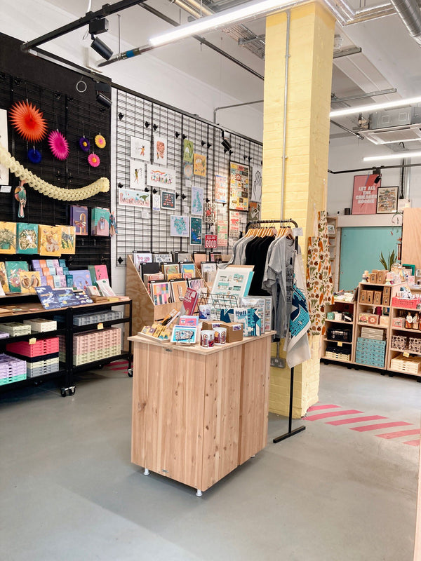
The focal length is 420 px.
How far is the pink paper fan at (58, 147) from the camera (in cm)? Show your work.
Edges: (53, 130), (65, 160)
Real span ≈ 38.9 cm
Span in the image = √((65 − 53)² + (160 − 130)²) = 32 px
Distance from the camera = focal length × real span ÷ span in the image = 420 × 38.9 ÷ 32 = 510.6 cm
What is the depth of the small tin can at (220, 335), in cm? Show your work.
Edges: (220, 326), (220, 344)
Real span ≈ 12.1 cm
Span in the image = 344 − 326 = 18 px
Distance from the camera = focal length × real span ÷ span in the image = 420 × 12.1 ÷ 18 = 282.3 cm
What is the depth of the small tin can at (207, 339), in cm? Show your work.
Edges: (206, 329), (206, 347)
Real span ≈ 11.9 cm
Span in the image = 347 − 329 = 18 px
Distance from the camera = focal length × real span ÷ span in the image = 420 × 11.9 ÷ 18 = 277.7 cm
